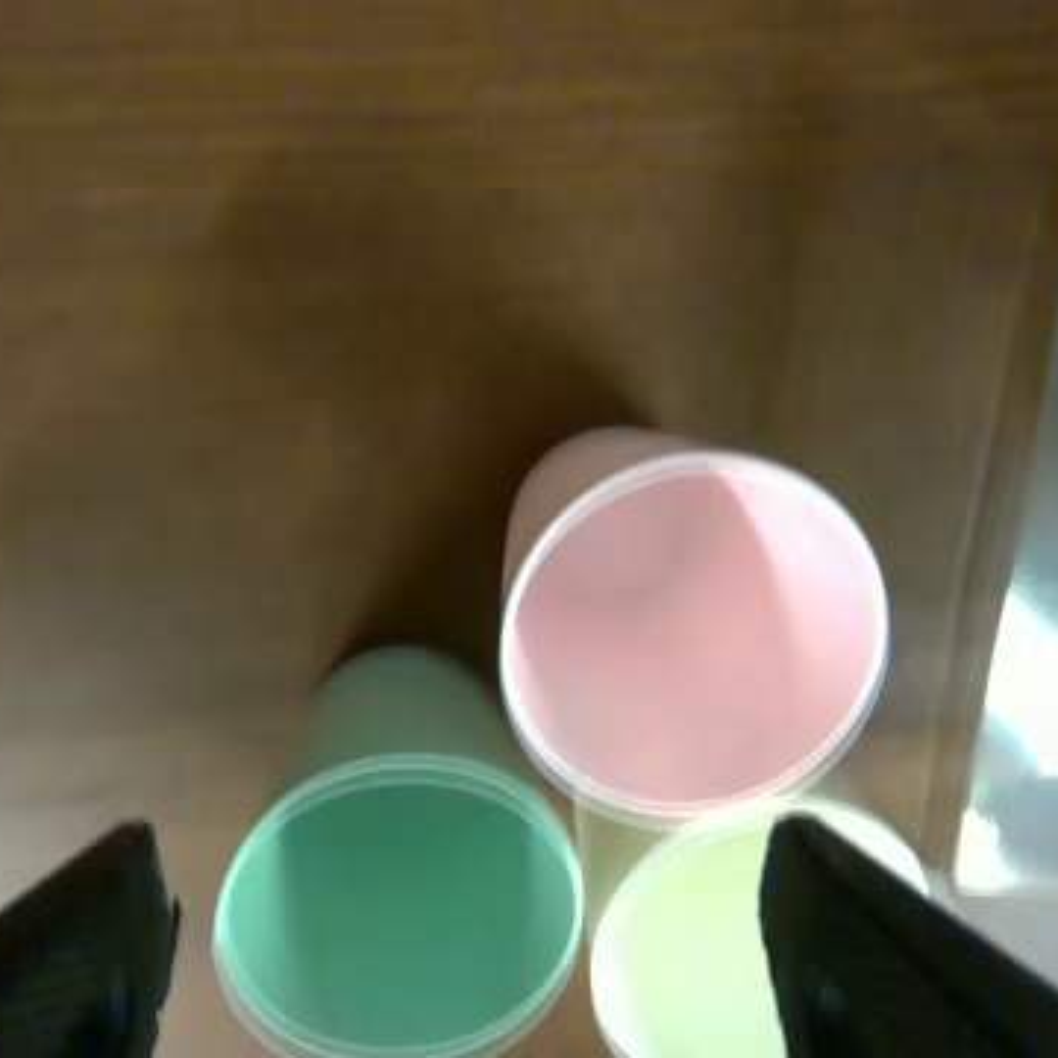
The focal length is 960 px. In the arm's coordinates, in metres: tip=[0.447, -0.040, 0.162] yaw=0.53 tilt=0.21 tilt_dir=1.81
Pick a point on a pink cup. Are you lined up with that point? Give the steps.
Pink cup: at (692, 633)
Where the gripper would land: (438, 494)
Offset right in the image: about 0.065 m
Offset up in the image: about -0.031 m
Image right, in the arm's axes = (cos(yaw), sin(yaw)) = (cos(0.53), sin(0.53)) = (0.863, 0.506)
Image up, in the arm's axes = (-sin(yaw), cos(yaw)) = (-0.506, 0.863)
Move = offset right * image right + offset up * image up = 0.065 * (0.863, 0.506) + (-0.031) * (-0.506, 0.863) = (0.072, 0.006) m
Target = tip + move = (0.447, -0.040) + (0.072, 0.006) = (0.519, -0.034) m
Distance to move = sqrt(0.072^2 + 0.006^2) = 0.072 m
Lined up (within 0.02 m)? 0.072 >= 0.02, so no
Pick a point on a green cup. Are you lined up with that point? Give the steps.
Green cup: at (398, 927)
Where the gripper would land: (438, 494)
Offset right in the image: about -0.012 m
Offset up in the image: about -0.093 m
Image right, in the arm's axes = (cos(yaw), sin(yaw)) = (cos(0.53), sin(0.53)) = (0.863, 0.506)
Image up, in the arm's axes = (-sin(yaw), cos(yaw)) = (-0.506, 0.863)
Move = offset right * image right + offset up * image up = -0.012 * (0.863, 0.506) + (-0.093) * (-0.506, 0.863) = (0.037, -0.086) m
Target = tip + move = (0.447, -0.040) + (0.037, -0.086) = (0.484, -0.126) m
Distance to move = sqrt(0.037^2 + (-0.086)^2) = 0.094 m
Lined up (within 0.02 m)? 0.094 >= 0.02, so no
